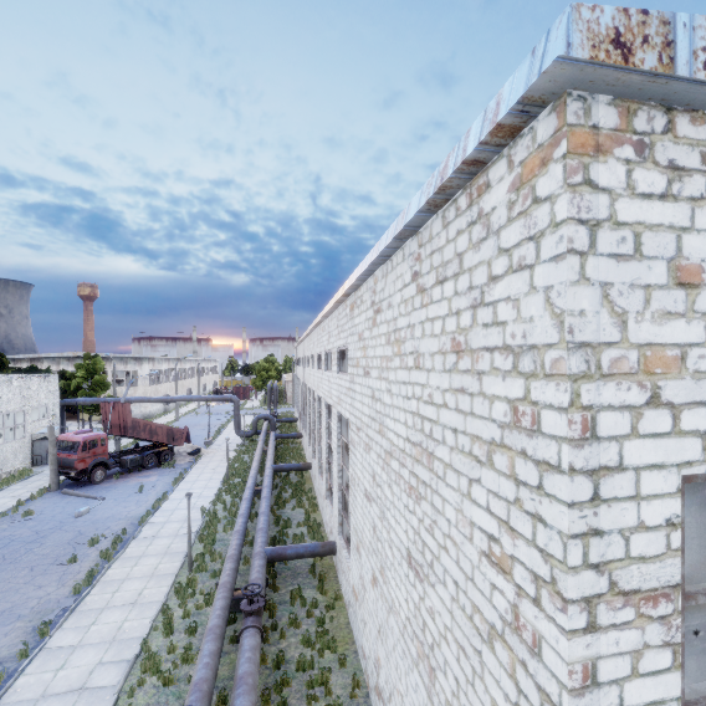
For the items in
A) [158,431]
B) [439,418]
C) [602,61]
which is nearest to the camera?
[602,61]

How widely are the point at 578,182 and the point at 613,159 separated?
0.38 meters

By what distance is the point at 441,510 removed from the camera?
5.52 m

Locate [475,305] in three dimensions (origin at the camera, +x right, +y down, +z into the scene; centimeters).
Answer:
(143, -54, 458)

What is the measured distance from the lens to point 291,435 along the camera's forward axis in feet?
139

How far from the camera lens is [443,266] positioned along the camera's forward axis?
217 inches

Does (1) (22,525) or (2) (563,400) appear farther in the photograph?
(1) (22,525)

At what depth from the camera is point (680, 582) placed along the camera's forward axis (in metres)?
3.22

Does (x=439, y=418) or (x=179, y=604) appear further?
(x=179, y=604)

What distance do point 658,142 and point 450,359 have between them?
2.97 m

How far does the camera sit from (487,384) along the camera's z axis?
4.29 metres

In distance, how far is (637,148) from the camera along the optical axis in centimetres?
323

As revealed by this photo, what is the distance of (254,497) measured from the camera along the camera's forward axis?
2514cm

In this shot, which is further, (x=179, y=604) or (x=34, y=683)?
(x=179, y=604)

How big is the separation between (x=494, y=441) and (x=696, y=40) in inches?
144

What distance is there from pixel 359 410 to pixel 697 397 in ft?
28.4

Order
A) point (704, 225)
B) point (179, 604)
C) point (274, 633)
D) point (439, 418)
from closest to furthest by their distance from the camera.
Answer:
point (704, 225) → point (439, 418) → point (274, 633) → point (179, 604)

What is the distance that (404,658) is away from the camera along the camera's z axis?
725 centimetres

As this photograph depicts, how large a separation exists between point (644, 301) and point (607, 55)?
1834 millimetres

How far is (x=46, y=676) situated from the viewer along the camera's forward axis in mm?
11338

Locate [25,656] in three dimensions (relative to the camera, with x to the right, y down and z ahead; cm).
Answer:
(-990, 923, 1209)

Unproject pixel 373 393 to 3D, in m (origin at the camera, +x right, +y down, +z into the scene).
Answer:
(0.52, 1.01, 9.69)

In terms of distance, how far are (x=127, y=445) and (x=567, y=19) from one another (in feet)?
160
